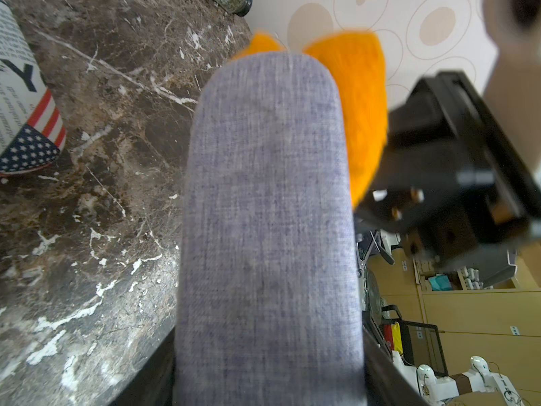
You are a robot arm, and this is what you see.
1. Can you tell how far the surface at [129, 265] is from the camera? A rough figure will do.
188 mm
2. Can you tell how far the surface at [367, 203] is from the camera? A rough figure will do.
148 mm
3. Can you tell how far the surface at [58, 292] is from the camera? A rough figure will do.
148 mm
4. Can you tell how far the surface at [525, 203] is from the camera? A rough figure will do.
101 mm
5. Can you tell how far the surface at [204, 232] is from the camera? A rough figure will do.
74 mm
